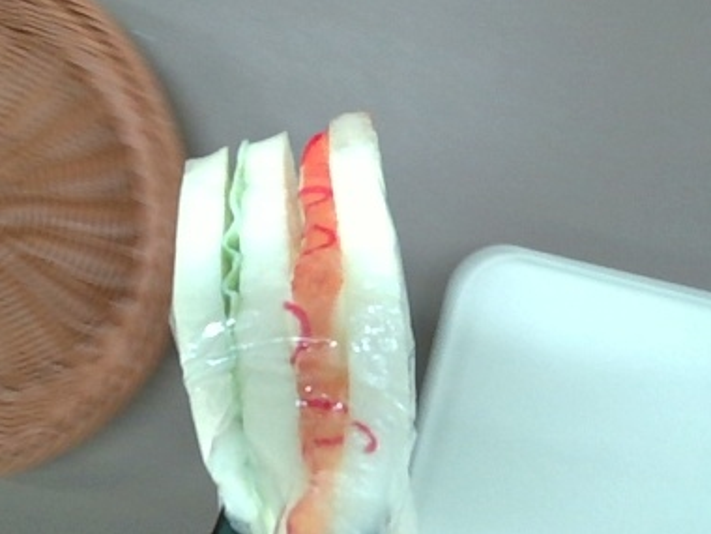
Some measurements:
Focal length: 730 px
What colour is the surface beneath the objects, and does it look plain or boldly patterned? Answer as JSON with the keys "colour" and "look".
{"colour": "grey", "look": "plain"}
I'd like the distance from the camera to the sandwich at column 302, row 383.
About 14.6 cm
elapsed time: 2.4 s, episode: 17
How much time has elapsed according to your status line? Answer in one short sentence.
The elapsed time is 2.4 s.
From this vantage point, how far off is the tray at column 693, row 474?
About 44.3 cm
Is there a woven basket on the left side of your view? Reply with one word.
Yes
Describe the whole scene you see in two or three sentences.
A sandwich in clear plastic wrap, with white bread and green and orange-red fillings, is in the middle of the view. To its left is part of a round brown woven basket, and to its right is part of a white tray with rounded corners. Behind them is a plain grey surface.
